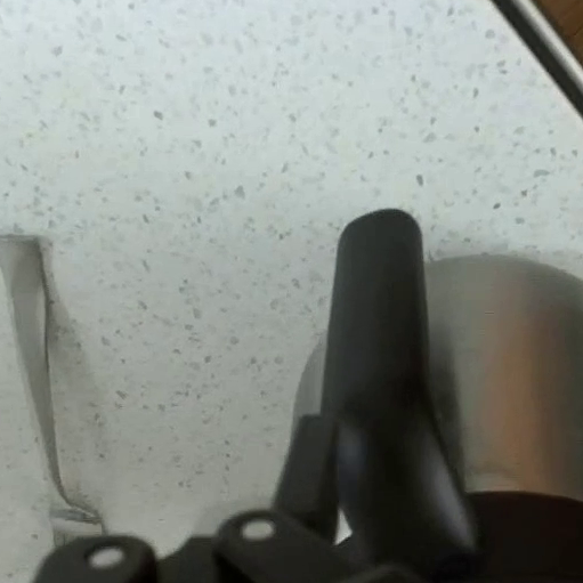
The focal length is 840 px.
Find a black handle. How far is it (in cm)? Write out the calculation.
Position in the image: (401, 495)
Edges: (322, 408), (428, 389)
Size in the image = √((428 − 322)² + (408 − 389)²) = 108 px
Actual size ≈ 2.6 cm
Distance = focal length × actual size / size in the image = 840 × 2.6 / 108 = 20.2 cm
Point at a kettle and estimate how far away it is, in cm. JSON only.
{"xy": [477, 383], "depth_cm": 26.9}
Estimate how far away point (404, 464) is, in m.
0.193
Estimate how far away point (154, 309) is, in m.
0.353
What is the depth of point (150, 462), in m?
0.391
